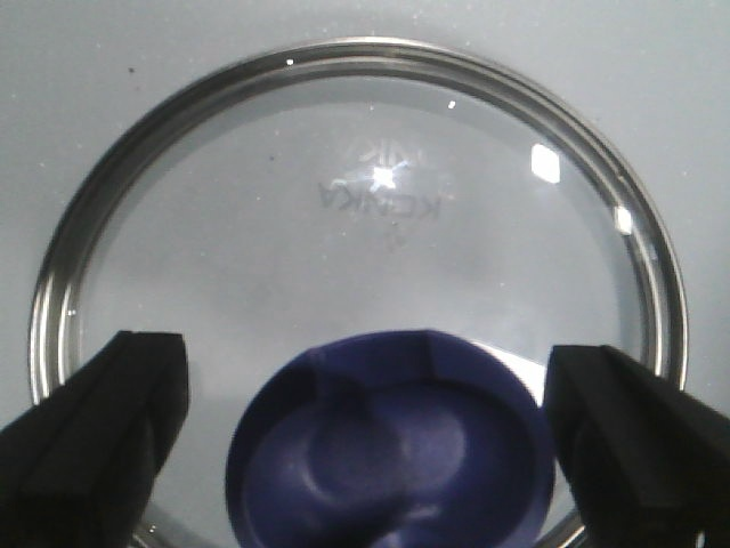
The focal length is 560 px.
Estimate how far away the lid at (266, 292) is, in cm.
15.5
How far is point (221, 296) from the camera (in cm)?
15.7
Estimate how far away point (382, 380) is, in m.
0.10
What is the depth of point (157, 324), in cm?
15.8
